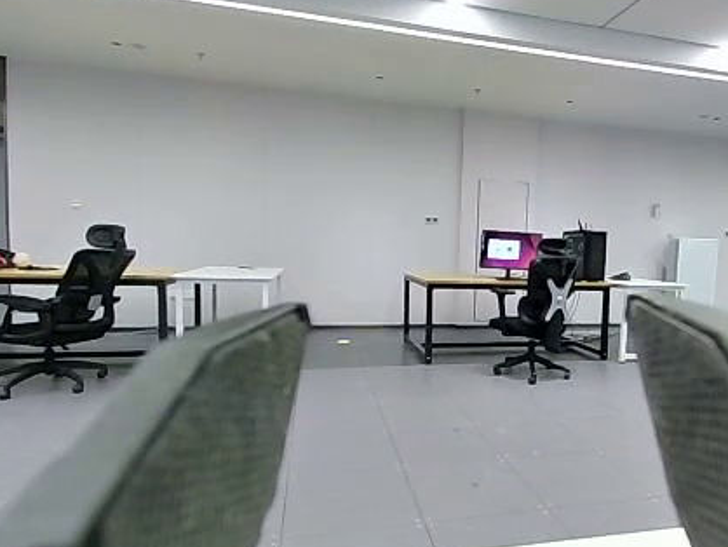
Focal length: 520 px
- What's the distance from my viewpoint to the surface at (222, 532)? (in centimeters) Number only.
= 7.3
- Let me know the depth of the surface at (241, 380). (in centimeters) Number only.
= 7.8
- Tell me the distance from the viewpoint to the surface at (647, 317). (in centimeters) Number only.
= 8.2
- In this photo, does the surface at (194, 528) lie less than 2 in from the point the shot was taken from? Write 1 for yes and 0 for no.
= 0
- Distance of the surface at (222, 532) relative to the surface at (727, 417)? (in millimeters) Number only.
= 67
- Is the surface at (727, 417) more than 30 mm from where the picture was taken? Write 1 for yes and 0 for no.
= 1
